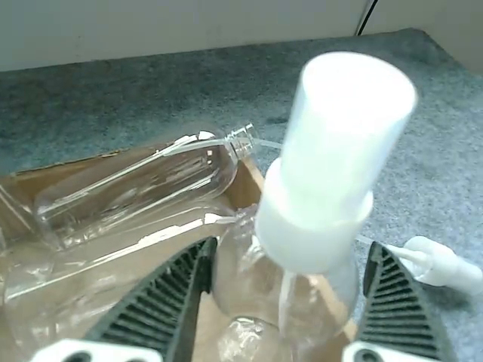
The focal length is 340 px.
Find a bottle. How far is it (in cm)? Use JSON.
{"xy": [79, 207], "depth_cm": 17.9}
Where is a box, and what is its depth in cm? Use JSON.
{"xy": [244, 192], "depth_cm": 19.4}
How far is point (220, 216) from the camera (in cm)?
20.8
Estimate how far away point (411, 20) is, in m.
0.43
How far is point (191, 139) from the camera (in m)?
0.18
